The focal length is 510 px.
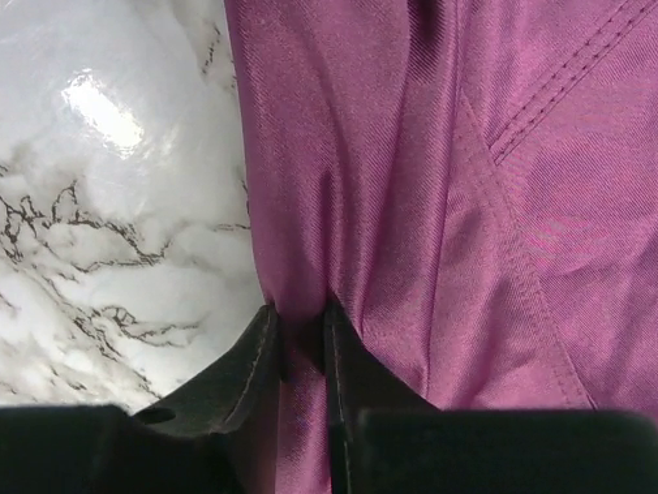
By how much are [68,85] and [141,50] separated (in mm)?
20

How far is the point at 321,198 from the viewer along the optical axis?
13.3 cm

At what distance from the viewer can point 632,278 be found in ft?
0.52

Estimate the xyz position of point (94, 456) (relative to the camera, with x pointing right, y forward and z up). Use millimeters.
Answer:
(-16, 34, -14)

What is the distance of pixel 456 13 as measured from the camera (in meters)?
0.12

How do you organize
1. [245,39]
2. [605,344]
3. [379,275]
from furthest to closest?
[605,344] → [379,275] → [245,39]

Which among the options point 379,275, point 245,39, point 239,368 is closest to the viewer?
point 239,368

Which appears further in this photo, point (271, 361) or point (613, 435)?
point (271, 361)

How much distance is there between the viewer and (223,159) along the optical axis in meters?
0.13

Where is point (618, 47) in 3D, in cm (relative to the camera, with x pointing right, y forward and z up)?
(7.4, 13.1, 5.1)

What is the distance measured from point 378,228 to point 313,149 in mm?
28

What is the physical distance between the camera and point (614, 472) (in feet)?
0.10

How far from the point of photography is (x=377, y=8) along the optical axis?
11.8 cm

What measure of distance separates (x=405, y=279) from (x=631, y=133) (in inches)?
2.90

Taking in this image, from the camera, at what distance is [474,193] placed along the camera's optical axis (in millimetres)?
142

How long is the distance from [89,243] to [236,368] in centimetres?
6.9

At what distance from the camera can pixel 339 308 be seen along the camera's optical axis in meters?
0.14

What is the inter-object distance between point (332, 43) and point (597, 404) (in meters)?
0.15

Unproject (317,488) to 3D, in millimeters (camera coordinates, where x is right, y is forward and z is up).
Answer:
(-4, 162, -77)

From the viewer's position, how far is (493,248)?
0.15m

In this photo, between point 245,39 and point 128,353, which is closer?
point 245,39

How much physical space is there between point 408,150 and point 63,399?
12.9 centimetres

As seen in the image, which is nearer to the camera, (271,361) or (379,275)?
(271,361)
